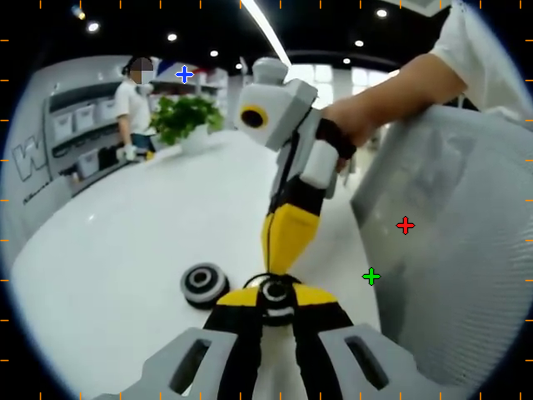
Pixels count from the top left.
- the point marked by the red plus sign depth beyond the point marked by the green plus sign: 0.025 m.
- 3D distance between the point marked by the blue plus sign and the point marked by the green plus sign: 4.236 m.
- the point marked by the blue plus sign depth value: 2.633 m.
